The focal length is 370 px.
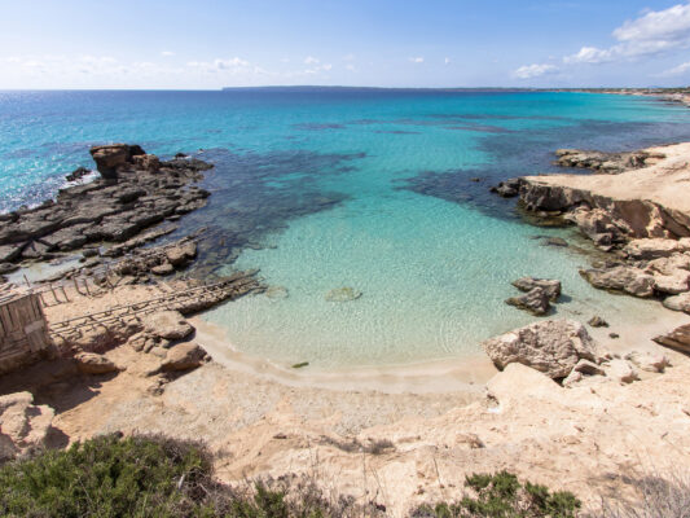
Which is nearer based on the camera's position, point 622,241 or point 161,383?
point 161,383

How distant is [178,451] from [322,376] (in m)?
5.84

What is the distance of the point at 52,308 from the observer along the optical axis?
15617mm

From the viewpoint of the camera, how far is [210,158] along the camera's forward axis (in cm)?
4591

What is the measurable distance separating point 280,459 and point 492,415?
524 centimetres

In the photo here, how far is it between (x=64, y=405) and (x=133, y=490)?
23.6ft

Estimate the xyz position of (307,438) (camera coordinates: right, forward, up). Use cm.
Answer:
(-88, 863, -422)

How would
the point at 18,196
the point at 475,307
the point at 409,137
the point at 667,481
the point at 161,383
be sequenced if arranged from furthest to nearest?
the point at 409,137, the point at 18,196, the point at 475,307, the point at 161,383, the point at 667,481

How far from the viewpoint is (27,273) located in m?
19.6

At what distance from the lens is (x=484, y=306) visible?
15.4 m

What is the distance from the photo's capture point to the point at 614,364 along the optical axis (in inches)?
424

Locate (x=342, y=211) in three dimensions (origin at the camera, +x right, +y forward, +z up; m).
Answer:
(-0.18, 26.95, 3.48)

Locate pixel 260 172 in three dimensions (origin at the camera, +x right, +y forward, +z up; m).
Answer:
(-8.90, 38.86, 9.13)

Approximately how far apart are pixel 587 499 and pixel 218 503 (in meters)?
5.63

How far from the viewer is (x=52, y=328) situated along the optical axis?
13.8 meters

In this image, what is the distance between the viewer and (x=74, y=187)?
31.9 meters

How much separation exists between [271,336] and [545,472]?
33.3ft

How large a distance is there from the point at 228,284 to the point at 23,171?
36.9m

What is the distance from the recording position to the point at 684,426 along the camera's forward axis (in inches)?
282

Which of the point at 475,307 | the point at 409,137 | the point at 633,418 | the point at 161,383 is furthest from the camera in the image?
the point at 409,137

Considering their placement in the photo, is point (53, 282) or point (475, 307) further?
point (53, 282)

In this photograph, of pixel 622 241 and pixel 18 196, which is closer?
pixel 622 241

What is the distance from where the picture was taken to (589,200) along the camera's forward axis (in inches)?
943
